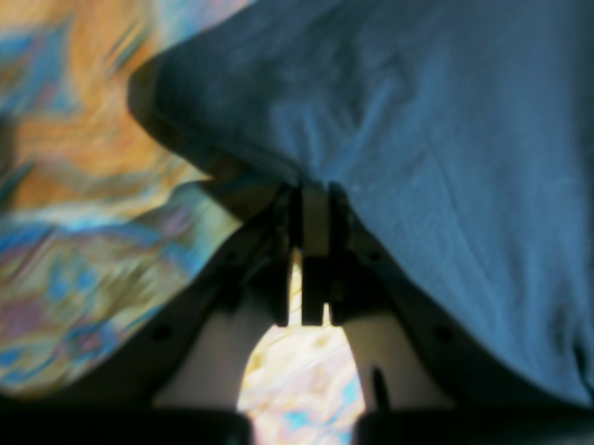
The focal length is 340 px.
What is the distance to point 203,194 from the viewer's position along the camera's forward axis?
0.125 m

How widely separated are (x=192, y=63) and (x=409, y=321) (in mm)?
108

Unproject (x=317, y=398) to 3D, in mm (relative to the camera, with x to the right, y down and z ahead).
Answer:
(10, 88, 166)

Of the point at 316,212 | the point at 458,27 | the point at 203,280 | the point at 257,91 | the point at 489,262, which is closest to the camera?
the point at 203,280

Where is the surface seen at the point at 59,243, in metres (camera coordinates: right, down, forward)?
(-0.074, 0.007, 0.108)

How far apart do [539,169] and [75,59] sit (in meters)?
0.233

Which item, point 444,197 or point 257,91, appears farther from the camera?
point 444,197

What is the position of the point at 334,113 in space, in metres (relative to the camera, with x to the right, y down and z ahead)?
(0.015, -0.044, 0.134)

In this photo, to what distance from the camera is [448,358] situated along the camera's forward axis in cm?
5.8

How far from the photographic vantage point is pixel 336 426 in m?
0.175

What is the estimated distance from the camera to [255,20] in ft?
0.409

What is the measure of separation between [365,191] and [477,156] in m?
0.073

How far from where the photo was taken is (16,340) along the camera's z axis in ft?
0.351

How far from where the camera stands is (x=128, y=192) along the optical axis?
11.5cm

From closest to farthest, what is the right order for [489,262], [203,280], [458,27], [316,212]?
1. [203,280]
2. [316,212]
3. [458,27]
4. [489,262]

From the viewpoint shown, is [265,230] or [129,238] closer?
[265,230]

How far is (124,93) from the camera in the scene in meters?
0.110

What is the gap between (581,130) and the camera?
0.687ft

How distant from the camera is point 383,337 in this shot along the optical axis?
0.073m

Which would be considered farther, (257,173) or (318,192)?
(257,173)

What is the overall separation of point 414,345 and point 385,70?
119mm

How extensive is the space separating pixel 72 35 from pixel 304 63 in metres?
0.074
